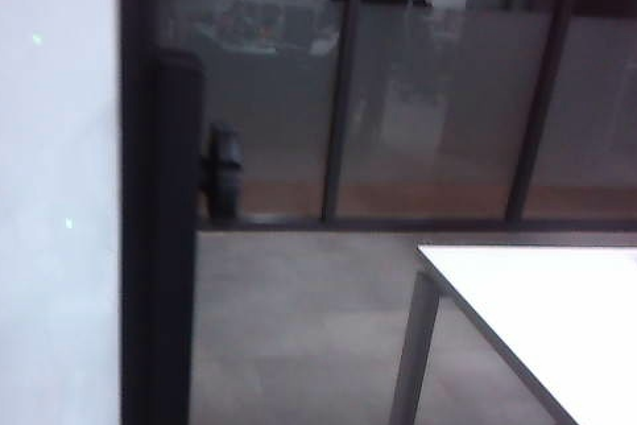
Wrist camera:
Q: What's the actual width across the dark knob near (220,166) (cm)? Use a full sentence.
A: To fit around the dark knob near (220,166), the fingers should spread 1.7 cm.
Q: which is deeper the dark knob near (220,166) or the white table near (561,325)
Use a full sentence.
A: Of the dark knob near (220,166) and the white table near (561,325), the one farther from the camera is the white table.
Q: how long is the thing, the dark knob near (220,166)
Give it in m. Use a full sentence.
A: Physically, the dark knob near (220,166) is about 0.044 m in length.
